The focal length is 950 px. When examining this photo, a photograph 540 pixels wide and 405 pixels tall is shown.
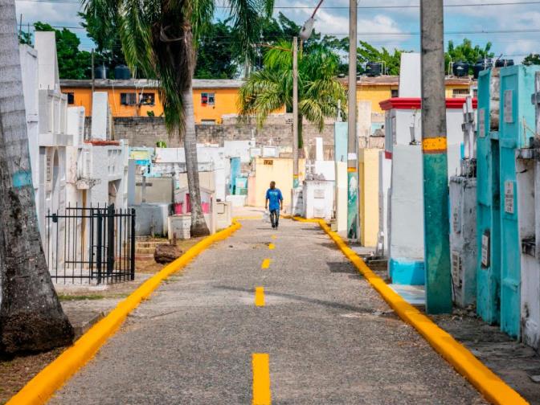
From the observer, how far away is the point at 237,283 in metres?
18.3

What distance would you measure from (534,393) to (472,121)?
646cm

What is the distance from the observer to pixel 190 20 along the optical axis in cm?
2944

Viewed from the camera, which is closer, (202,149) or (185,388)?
(185,388)

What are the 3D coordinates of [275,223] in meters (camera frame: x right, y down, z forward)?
(0.22, 0.88, 39.09)

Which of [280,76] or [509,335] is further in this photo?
[280,76]

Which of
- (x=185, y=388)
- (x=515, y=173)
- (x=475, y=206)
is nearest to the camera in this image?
(x=185, y=388)

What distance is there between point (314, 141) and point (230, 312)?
54.5 m

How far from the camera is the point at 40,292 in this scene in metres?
10.5

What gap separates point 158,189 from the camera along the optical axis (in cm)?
4109

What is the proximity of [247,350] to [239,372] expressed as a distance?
1.22m

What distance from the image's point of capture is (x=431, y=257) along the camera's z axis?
13611mm

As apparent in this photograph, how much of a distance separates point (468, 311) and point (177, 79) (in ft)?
62.9

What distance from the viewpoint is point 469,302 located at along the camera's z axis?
14.1 meters

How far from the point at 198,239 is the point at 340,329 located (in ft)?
63.3

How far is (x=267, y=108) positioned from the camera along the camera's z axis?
60312 mm

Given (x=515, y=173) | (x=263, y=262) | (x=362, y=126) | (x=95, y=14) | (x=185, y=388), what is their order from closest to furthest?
1. (x=185, y=388)
2. (x=515, y=173)
3. (x=263, y=262)
4. (x=95, y=14)
5. (x=362, y=126)

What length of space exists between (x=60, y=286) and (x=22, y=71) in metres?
3.99

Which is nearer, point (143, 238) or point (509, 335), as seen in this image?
point (509, 335)

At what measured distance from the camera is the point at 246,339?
11672mm

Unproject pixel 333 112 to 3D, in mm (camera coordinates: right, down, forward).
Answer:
(4098, -5874, 61597)

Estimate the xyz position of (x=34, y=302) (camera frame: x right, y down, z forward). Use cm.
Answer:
(-258, 110, 1042)

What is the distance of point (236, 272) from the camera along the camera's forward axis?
20.5 metres
